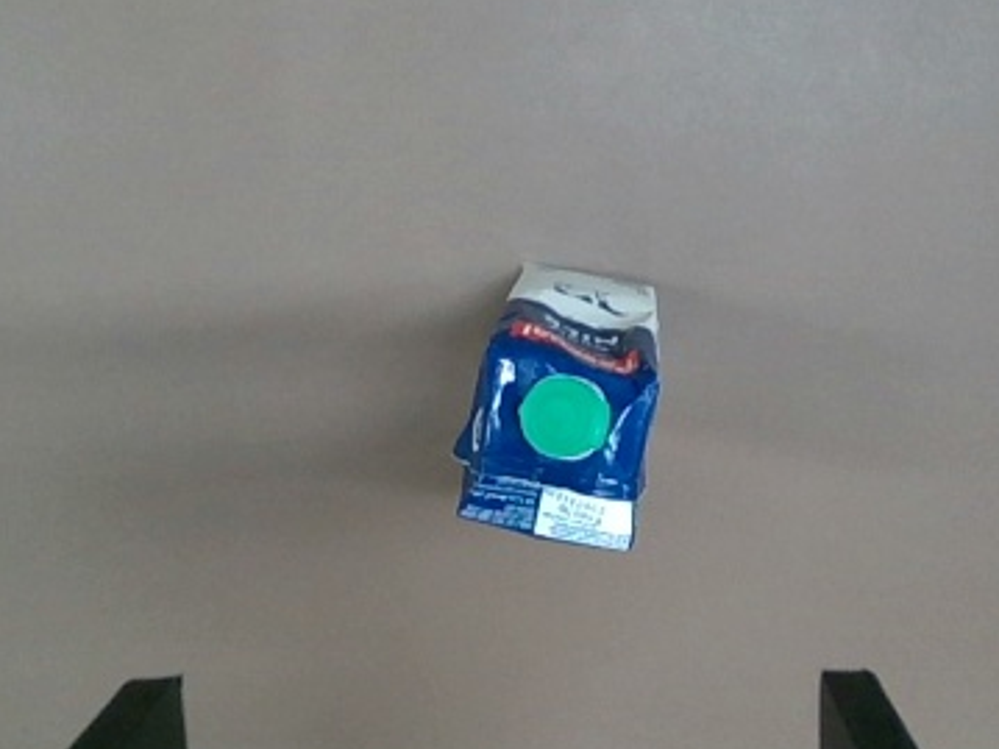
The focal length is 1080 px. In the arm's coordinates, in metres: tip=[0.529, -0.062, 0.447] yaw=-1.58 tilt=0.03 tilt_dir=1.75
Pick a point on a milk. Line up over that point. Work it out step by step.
Milk: at (569, 419)
Going straight down, the gripper lands at: (560, 374)
Gap right in the picture ≈ 0.003 m
Gap up in the picture ≈ -0.017 m
Picture right, in the arm's axes = (cos(yaw), sin(yaw)) = (cos(-1.58), sin(-1.58)) = (-0.009, -1.000)
Picture up, in the arm's axes = (-sin(yaw), cos(yaw)) = (1.000, -0.009)
Move = gap right × picture right + gap up × picture up = 0.003 × (-0.009, -1.000) + (-0.017) × (1.000, -0.009) = (-0.017, -0.003) m
Target = tip + move = (0.529, -0.062) + (-0.017, -0.003) = (0.512, -0.065) m
Length of the move = √((-0.017)² + (-0.003)²) = 0.017 m
Lined up before moving (within 0.02 m)? 0.017 < 0.02, so yes
